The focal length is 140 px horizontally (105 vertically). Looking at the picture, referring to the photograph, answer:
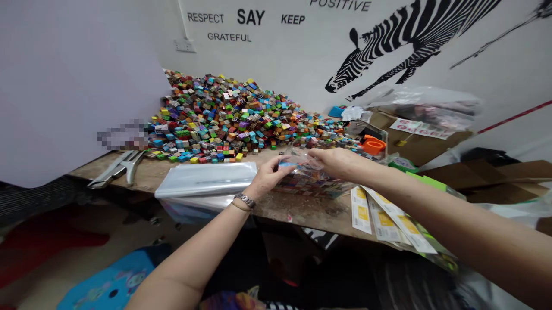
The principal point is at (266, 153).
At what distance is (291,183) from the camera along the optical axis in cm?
36.1

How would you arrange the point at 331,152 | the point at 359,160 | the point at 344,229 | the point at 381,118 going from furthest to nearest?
the point at 381,118, the point at 344,229, the point at 331,152, the point at 359,160

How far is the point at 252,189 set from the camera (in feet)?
0.943

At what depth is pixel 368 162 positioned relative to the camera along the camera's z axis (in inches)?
8.34

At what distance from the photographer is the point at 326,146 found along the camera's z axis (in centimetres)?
65.2

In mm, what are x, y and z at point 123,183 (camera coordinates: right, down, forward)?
(-412, 114, 392)

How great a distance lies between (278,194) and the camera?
408 mm

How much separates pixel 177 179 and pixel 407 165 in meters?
0.889

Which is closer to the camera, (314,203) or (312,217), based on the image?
(312,217)

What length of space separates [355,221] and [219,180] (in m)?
0.410

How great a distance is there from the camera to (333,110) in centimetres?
119.0

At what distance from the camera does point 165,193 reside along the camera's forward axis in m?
0.355

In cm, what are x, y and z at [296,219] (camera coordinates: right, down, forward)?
(8.0, 22.2, 34.8)

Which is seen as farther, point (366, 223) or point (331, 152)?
point (366, 223)

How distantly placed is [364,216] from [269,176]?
330 mm

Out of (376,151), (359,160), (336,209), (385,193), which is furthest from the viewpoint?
(376,151)

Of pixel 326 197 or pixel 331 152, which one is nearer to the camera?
pixel 331 152

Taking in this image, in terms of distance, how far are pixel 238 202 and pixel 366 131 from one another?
1039 mm

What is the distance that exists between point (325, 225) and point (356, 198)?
17.2 cm

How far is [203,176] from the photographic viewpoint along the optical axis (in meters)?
0.421

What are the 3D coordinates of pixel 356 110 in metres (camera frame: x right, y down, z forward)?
(0.721, -0.461, 1.079)

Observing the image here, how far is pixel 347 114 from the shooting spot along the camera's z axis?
111.0 centimetres

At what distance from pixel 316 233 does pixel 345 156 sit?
2.716ft
